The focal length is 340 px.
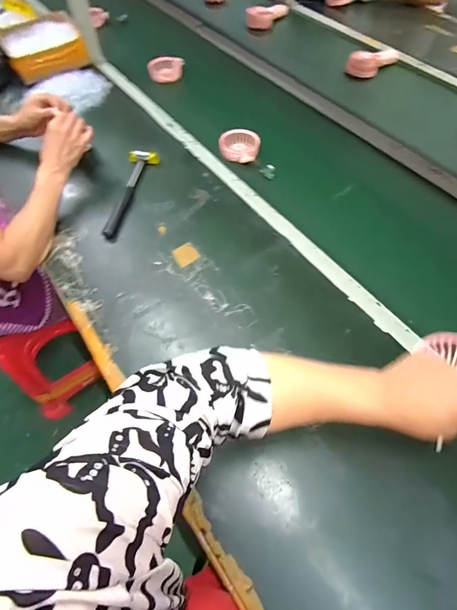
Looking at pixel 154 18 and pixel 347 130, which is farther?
pixel 154 18

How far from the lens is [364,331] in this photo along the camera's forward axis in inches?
22.41

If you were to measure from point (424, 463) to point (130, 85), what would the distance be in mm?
1070

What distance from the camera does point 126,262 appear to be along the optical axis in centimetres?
64.7

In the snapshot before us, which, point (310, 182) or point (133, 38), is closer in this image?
point (310, 182)

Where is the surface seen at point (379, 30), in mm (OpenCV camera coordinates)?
(551, -1001, 1252)

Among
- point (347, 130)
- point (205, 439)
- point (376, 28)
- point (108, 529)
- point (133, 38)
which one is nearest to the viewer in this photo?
point (108, 529)

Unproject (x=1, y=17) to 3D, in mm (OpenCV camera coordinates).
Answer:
(-685, -865, 1035)

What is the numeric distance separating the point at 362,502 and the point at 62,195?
76.9cm

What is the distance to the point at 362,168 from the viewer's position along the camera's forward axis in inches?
30.67

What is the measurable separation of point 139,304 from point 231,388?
338 mm

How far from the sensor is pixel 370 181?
76.7cm

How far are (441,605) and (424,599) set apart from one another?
1.8 centimetres

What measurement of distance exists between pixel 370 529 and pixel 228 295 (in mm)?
402

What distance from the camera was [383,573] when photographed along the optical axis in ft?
1.440

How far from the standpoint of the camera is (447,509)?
1.417 feet

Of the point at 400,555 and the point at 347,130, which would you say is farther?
the point at 347,130

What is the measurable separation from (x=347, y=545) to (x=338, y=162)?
0.738m

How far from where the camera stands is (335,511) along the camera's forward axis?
0.503m

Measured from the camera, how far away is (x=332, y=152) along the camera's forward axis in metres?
0.813

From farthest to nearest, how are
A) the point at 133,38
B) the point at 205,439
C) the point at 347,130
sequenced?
the point at 133,38 > the point at 347,130 > the point at 205,439

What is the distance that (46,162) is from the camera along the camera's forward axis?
0.660m

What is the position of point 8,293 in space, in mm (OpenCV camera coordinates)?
(-466, -25, 726)
